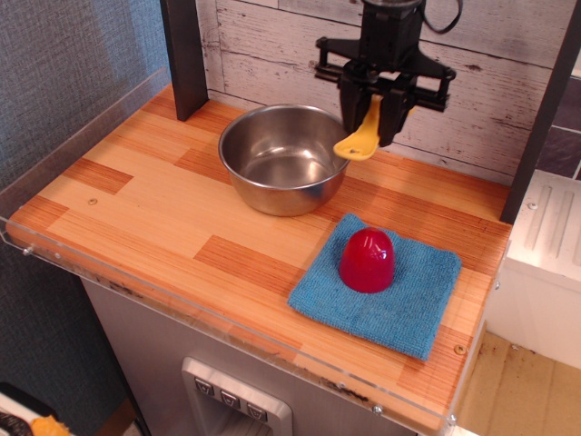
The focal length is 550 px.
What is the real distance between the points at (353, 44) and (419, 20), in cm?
4.8
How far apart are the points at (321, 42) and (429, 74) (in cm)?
8.4
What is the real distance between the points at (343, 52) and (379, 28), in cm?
3.7
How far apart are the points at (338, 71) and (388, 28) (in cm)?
5.9
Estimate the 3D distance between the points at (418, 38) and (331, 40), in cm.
6.3
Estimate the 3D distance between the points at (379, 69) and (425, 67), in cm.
3.1
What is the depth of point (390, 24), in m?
0.356
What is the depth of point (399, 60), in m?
0.375
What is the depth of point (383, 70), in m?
0.379
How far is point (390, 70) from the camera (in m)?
0.377
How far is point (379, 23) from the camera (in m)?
0.359
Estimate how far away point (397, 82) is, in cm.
39.7
